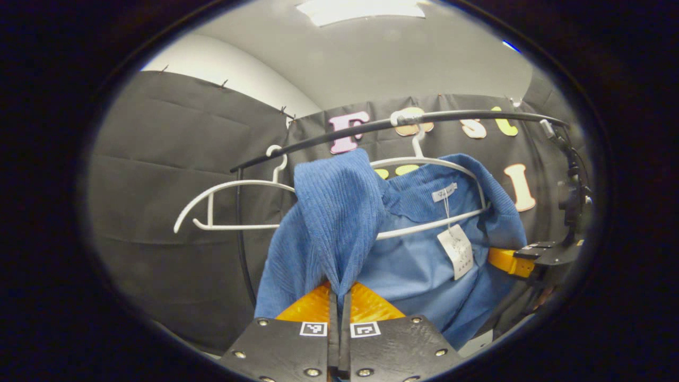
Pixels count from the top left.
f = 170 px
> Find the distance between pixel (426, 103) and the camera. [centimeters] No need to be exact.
About 84 cm from the camera.
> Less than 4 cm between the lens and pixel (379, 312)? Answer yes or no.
no
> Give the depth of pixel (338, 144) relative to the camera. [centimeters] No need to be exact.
It's 108 cm away.
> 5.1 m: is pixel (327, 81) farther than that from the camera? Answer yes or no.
no
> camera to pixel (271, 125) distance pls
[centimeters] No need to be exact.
I'd say 115 cm.
